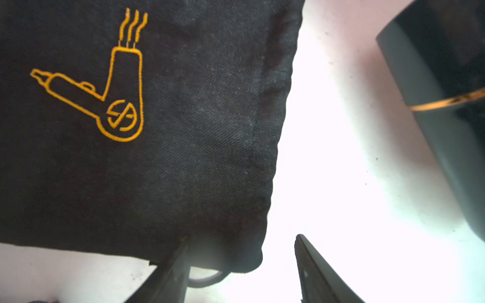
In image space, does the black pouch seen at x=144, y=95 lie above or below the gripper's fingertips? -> Above.
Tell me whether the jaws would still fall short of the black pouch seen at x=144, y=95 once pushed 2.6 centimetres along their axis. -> Yes.
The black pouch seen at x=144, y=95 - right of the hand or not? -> No.
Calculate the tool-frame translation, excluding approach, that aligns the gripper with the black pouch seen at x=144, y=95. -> Left 6.3 centimetres; up 6.8 centimetres.
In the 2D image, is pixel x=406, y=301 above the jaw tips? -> No.
